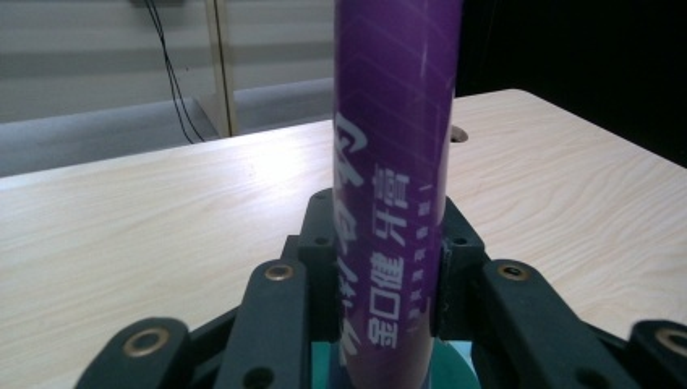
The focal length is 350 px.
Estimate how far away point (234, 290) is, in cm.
25.1
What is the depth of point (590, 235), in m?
0.339
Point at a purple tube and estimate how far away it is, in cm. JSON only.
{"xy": [397, 34], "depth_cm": 5.8}
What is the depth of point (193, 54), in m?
1.228
